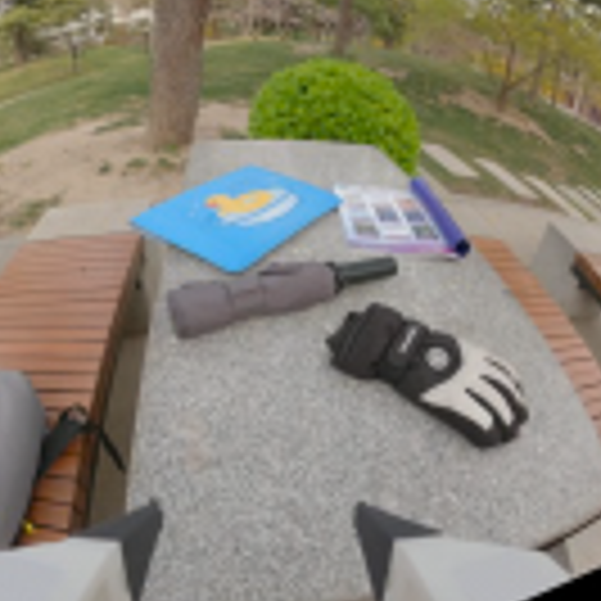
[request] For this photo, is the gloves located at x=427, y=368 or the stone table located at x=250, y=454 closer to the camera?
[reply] The stone table
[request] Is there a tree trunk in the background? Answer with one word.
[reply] Yes
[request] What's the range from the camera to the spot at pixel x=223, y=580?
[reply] 25.7 centimetres
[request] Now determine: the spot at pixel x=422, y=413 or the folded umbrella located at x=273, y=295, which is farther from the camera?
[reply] The folded umbrella located at x=273, y=295
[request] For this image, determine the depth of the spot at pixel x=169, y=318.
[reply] 49.6 centimetres
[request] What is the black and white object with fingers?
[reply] It is a glove.
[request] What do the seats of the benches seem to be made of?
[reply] They seem to be made of wooden slats.
